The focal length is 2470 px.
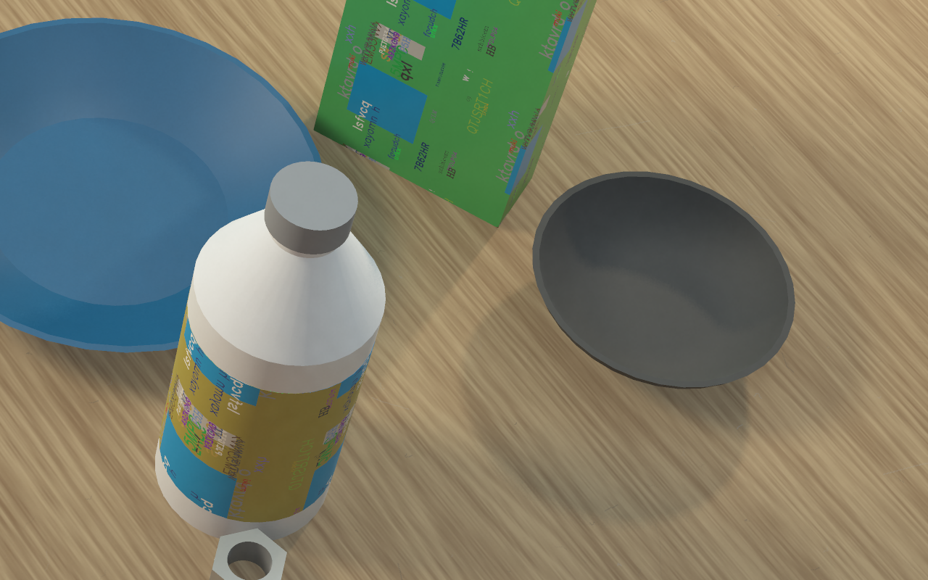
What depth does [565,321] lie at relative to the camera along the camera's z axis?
3.339ft

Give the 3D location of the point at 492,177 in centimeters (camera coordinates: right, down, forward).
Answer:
(1.2, -4.8, 104.0)

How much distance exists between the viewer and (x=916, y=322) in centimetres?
107.9

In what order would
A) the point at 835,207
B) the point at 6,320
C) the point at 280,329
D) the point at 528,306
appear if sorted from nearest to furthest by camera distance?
the point at 280,329, the point at 6,320, the point at 528,306, the point at 835,207

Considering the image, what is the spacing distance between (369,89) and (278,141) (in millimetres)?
44

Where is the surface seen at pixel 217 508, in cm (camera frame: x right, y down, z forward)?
(-9.2, 8.2, 92.1)

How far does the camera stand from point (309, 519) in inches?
37.31

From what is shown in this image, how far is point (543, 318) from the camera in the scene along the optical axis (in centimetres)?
103.5

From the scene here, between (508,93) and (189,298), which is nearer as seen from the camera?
(189,298)

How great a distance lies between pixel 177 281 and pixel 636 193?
20.5 centimetres

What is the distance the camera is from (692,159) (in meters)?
1.110

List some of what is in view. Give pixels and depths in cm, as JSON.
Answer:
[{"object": "bottle", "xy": [270, 359], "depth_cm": 84.6}]

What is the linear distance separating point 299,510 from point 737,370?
0.201 meters

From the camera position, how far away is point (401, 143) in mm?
1051

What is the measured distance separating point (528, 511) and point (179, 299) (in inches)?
6.47

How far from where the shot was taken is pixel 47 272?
990 millimetres

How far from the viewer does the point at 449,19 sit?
990 millimetres

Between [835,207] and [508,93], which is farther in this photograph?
[835,207]
